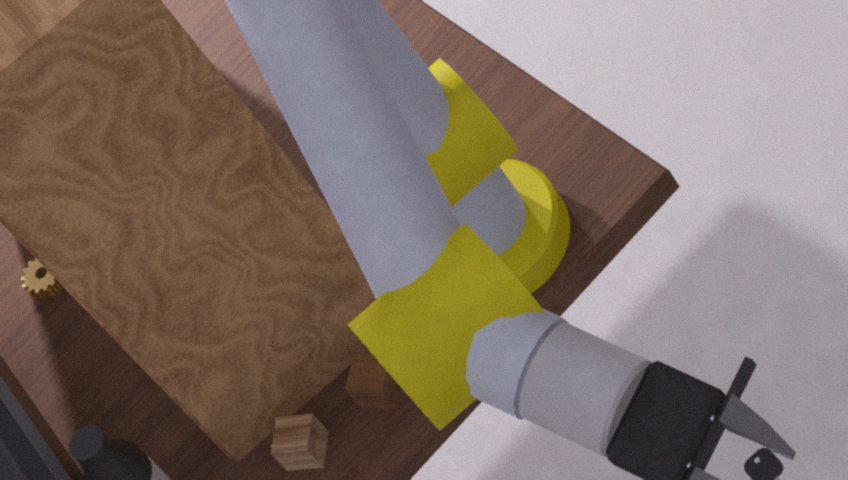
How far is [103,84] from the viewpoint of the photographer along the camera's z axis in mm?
2350

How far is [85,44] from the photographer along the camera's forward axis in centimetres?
231.7

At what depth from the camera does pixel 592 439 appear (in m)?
2.133

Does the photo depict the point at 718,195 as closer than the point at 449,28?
No

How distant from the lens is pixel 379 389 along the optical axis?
2618 mm

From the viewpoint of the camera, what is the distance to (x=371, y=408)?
265.3cm

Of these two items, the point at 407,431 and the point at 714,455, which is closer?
the point at 407,431

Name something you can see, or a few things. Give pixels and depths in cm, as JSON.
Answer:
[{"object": "gear", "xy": [40, 282], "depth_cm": 283.7}]

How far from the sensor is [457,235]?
2184mm

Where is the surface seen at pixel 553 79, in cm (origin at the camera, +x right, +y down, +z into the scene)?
(14.1, -17.4, 358.3)

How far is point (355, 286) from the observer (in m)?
2.630

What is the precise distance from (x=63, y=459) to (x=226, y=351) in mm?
194

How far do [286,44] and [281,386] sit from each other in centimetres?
48.9

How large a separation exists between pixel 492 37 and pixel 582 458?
1.827 feet

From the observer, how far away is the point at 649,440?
2.125m

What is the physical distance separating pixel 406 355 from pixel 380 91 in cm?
19.3

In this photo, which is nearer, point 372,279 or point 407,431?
point 372,279

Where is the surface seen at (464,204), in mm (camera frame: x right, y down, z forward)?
(32, -28, 2577)
